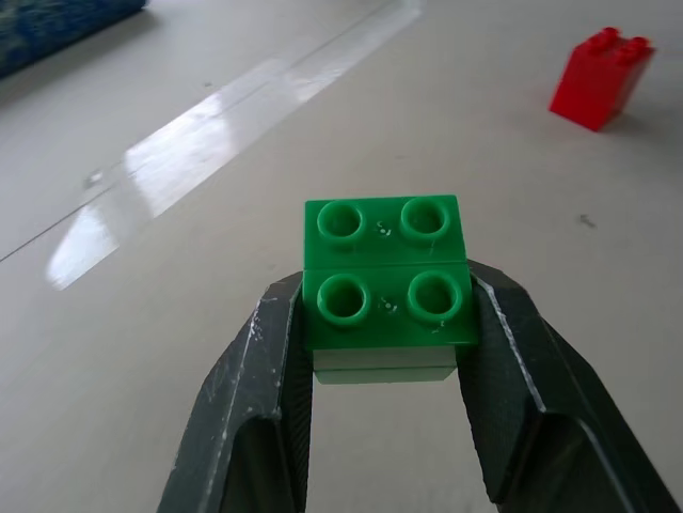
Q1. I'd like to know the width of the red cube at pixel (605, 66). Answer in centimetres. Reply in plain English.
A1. About 3.8 centimeters across.

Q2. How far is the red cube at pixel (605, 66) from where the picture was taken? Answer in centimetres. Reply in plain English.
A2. Depth: 21.0 centimeters.

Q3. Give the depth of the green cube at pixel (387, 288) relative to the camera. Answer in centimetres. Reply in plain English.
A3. About 8.1 centimeters.

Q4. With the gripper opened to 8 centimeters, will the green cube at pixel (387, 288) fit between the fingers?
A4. Yes.

